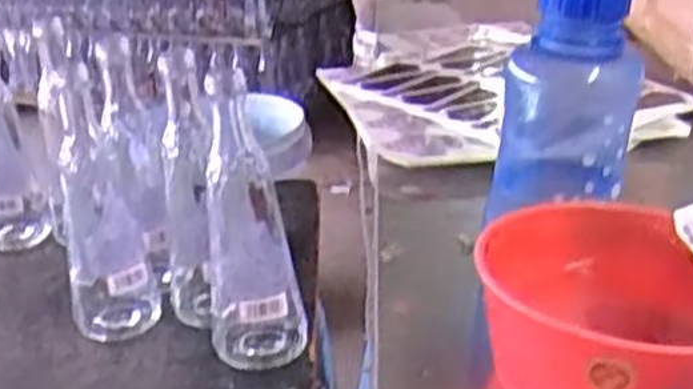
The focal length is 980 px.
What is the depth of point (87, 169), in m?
0.709
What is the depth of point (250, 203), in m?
0.653
